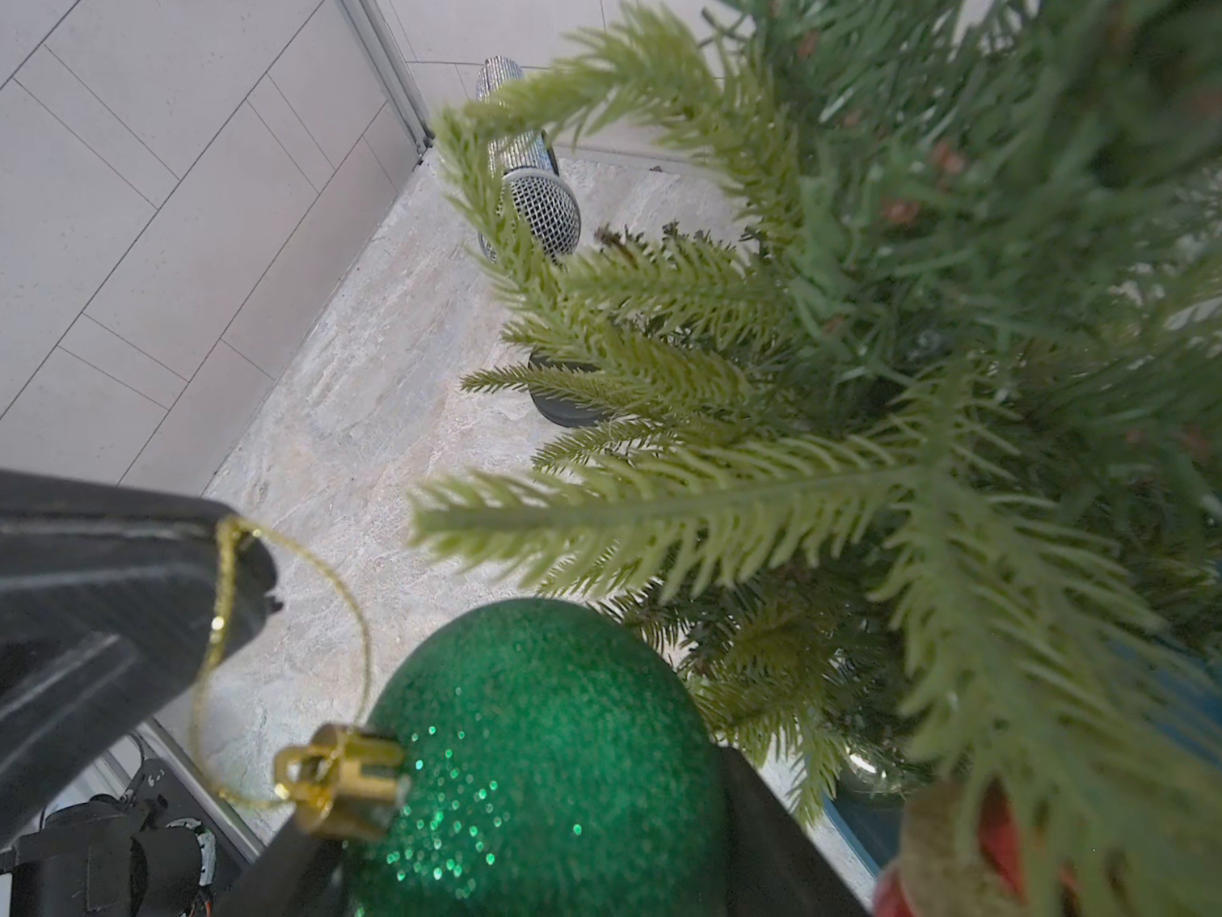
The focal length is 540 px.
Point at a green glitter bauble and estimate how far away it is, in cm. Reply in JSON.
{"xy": [563, 813], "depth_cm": 6.5}
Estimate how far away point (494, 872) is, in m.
0.063
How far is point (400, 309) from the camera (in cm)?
64.6
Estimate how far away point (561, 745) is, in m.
0.068
